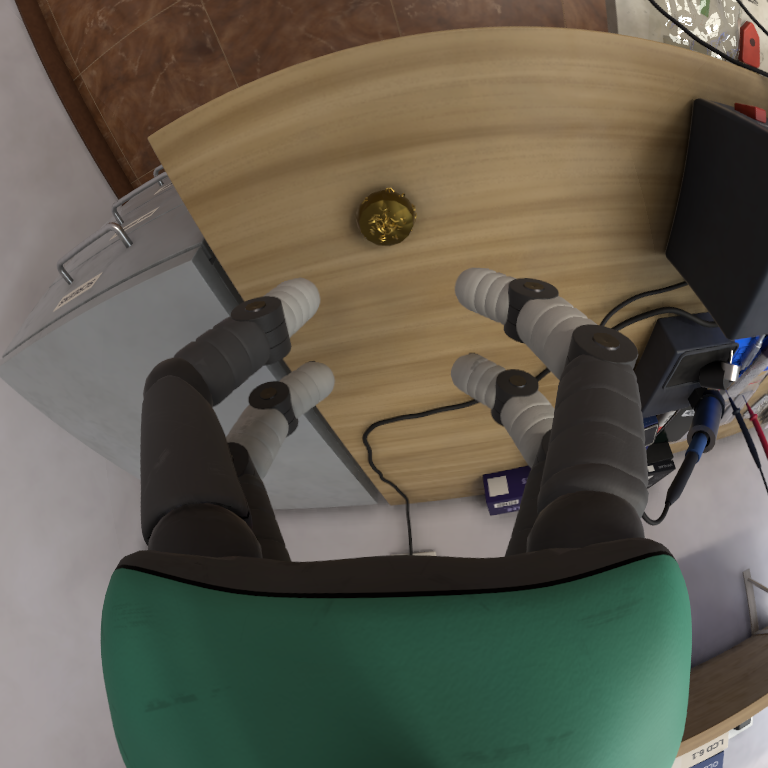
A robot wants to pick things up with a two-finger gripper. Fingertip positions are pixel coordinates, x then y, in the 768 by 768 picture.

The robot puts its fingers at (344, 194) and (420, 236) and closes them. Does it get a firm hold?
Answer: Yes

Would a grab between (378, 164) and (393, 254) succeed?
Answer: Yes

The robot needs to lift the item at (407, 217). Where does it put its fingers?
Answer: [[338, 216], [433, 212]]

